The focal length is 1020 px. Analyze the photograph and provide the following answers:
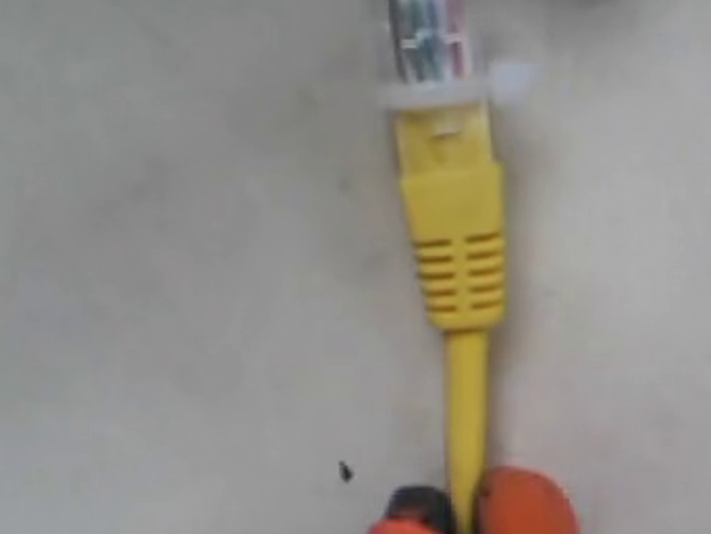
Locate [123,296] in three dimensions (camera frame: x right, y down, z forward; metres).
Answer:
(-0.028, 0.004, 0.128)

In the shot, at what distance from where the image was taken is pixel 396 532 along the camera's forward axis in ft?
0.334

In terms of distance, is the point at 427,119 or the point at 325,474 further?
the point at 325,474

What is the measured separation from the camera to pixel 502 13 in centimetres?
12.3

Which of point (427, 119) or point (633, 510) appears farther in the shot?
point (633, 510)

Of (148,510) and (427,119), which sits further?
(148,510)

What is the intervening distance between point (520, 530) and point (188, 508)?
4.9cm

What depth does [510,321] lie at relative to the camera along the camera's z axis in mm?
128

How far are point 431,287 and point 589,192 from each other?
2.6cm

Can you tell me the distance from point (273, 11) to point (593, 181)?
0.143ft

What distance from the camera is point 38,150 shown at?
12.6 cm

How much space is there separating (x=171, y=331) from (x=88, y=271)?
0.012 metres

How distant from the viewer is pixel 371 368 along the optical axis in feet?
0.423

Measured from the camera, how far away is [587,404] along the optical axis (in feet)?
0.423

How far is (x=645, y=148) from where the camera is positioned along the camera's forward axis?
12.5 cm

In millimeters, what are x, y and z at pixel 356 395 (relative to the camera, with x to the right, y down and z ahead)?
(0, 16, 129)

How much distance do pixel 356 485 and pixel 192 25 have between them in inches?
2.36

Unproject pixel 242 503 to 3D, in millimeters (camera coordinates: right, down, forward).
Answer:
(-14, 30, 131)

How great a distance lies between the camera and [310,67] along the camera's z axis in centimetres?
12.4

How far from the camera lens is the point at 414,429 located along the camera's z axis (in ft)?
0.426
